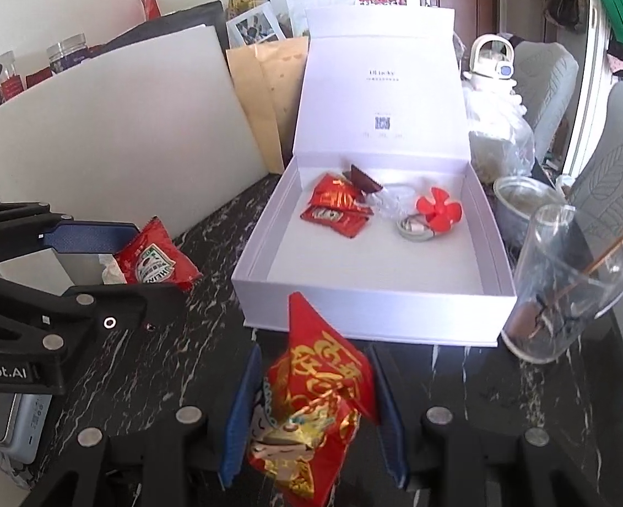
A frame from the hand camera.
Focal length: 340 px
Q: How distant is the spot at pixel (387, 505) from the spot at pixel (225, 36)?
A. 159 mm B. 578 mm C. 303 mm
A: B.
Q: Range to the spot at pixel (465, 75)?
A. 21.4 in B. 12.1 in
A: A.
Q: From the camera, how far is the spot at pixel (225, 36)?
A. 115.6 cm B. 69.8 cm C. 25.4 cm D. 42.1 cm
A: D.
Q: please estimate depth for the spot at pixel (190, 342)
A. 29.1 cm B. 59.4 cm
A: A.
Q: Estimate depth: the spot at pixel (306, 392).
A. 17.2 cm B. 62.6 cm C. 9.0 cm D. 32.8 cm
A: C.
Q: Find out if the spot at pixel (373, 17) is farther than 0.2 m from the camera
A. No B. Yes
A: B.
